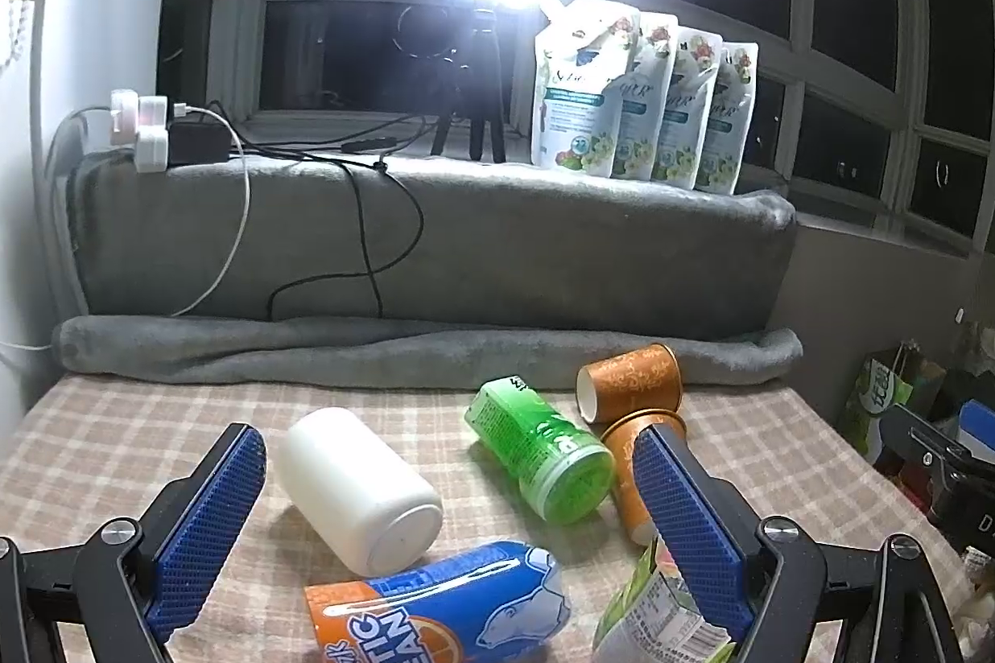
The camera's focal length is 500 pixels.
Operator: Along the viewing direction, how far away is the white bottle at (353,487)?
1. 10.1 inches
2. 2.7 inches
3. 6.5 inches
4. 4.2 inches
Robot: 1
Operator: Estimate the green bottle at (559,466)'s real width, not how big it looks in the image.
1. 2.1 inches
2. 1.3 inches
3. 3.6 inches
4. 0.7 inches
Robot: 1
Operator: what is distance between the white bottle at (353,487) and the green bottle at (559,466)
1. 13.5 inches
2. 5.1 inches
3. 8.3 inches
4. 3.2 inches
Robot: 2
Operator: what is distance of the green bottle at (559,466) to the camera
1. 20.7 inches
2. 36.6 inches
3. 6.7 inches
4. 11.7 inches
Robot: 4
